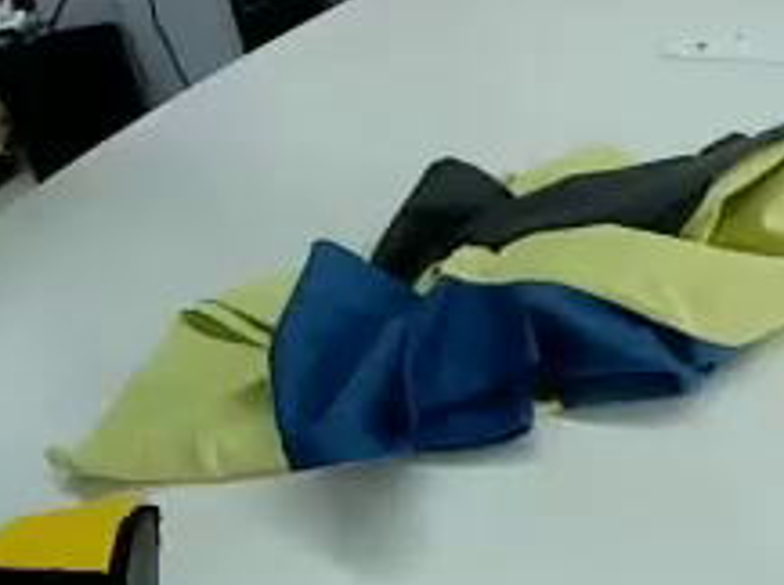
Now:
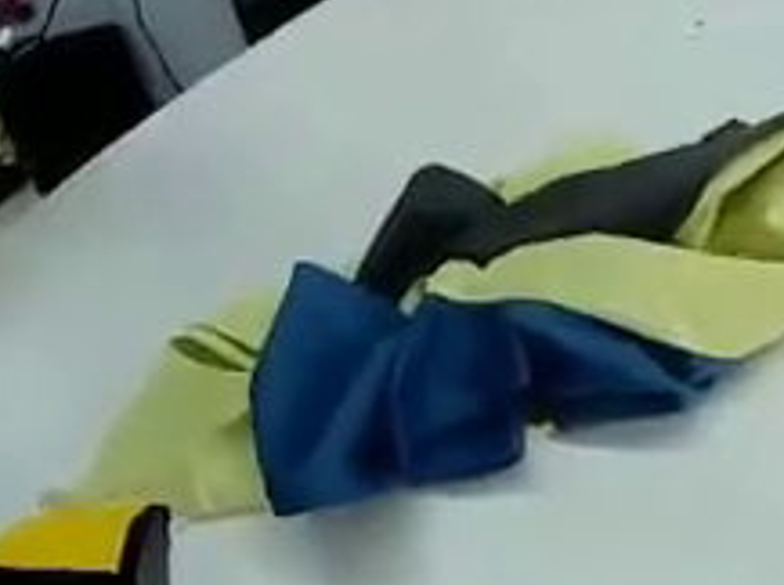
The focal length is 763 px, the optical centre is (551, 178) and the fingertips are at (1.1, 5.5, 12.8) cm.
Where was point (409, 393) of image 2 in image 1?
[420, 367]
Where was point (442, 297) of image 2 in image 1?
[456, 279]
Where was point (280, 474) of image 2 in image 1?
[296, 430]
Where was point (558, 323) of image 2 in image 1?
[568, 304]
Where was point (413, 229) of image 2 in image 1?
[425, 219]
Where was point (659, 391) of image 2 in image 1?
[664, 373]
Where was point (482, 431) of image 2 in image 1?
[491, 405]
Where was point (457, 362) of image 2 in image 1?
[468, 339]
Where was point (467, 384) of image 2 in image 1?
[478, 360]
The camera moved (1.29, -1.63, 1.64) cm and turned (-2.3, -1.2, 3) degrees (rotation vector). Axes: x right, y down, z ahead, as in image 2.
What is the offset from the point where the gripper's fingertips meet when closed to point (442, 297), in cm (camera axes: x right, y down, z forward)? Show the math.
Match in image 1: (456, 279)
Lens distortion: small
Without the rotation = (456, 279) rotated by (2.3, 1.2, -3) degrees = (477, 252)
Shift in y = 252 - 297 = -45 px
Pixels from centre = 252 - 178 = 74 px
Depth = (focal length * move down - pixels from centre * move ahead) / shift = (763 * (-1.63) - 74 * 1.64) / (-45) = (-1243.69 - 121.36) / (-45) = -1365.05 / (-45) = 30.3 cm
Right of the camera = (x - centre x) * depth / focal length = (442 - 551) * 30.3 / 763 = -4.3 cm
Down from the camera = (y - centre y) * depth / focal length = (297 - 178) * 30.3 / 763 = 4.7 cm
Offset = (right, down, depth) - fingertips = (-4.3, 4.7, 30.3) - (1.1, 5.5, 12.8) = (-5.4, -0.8, 17.5) cm
If I closed now, would that point be between the fingertips? no
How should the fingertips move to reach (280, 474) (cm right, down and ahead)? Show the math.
Match in image 1: (296, 430)
Lens distortion: too large to triangulate
Estimated depth: about 21.6 cm
Right of the camera: about -8.5 cm
Down from the camera: about 9.3 cm
Offset = (right, down, depth) - fingertips = (-8.5, 9.3, 21.6) - (1.1, 5.5, 12.8) = (-9.6, 3.8, 8.8) cm
If I closed now, would that point be between the fingertips? no
